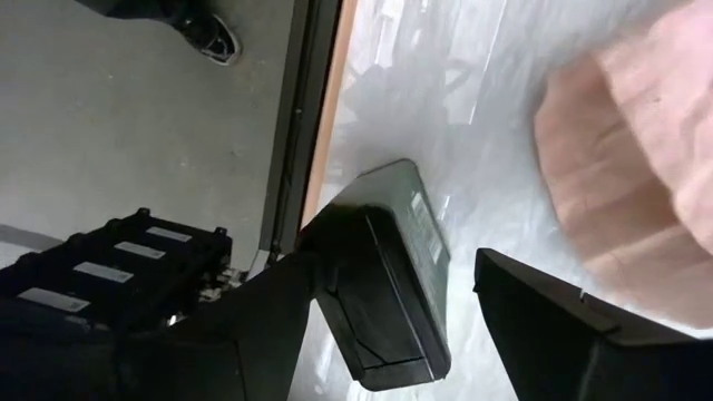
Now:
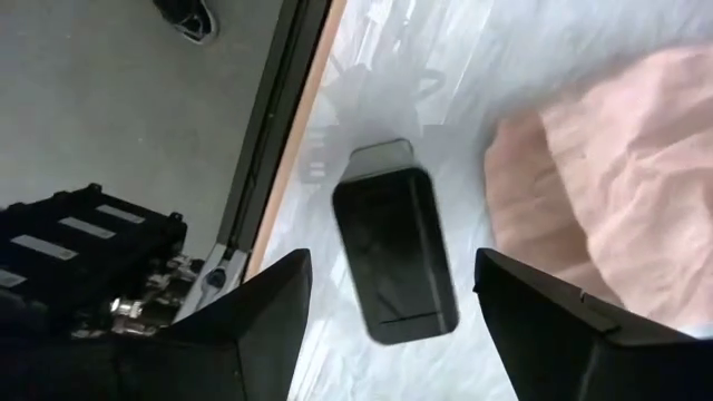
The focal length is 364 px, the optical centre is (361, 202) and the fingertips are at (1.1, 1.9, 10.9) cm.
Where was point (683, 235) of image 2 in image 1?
out of view
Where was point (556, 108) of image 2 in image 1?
[617, 48]
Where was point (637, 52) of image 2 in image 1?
out of view
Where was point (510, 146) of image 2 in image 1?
[565, 103]
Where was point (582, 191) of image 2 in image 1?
[659, 140]
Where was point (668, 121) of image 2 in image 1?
out of view
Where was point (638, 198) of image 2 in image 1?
out of view
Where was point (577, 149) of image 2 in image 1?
[649, 92]
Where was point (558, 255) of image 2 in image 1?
[635, 222]
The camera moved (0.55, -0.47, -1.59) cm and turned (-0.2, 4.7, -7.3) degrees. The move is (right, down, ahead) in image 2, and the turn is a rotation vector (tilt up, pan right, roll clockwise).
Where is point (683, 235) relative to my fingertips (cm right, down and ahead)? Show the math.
Same point in image 1: out of view, so can't triangulate
Depth by eye ≈ 18.0 cm
Right of the camera ≈ 16.2 cm
Down from the camera ≈ 1.7 cm
Offset = (right, down, depth) − fingertips = (16.2, 1.7, 18.0) − (1.1, 1.9, 10.9) = (15.1, -0.2, 7.1) cm
Between the fingers? no
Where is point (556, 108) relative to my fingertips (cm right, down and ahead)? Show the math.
Same point in image 1: (617, 48)
Lens distortion: small
Corrected for the turn = (617, 48) rotated by (0.2, -4.7, 7.3) degrees = (591, 85)
Parallax in x = 591 − 556 = 35 px
Pixels from centre = 591 − 361 = 230 px
Depth = (focal length × move right − pixels from centre × move ahead) ÷ parallax = (364 × 0.55 − 230 × (-1.59)) ÷ 35 = (200.2 − (-365.7)) ÷ 35 = 565.9 ÷ 35 = 16.2 cm
Right of the camera = (x − centre x) × depth ÷ focal length = (556 − 361) × 16.2 ÷ 364 = 8.7 cm
Down from the camera = (y − centre y) × depth ÷ focal length = (108 − 202) × 16.2 ÷ 364 = -4.2 cm
Offset = (right, down, depth) − fingertips = (8.7, -4.2, 16.2) − (1.1, 1.9, 10.9) = (7.6, -6.1, 5.3) cm
Between the fingers? no
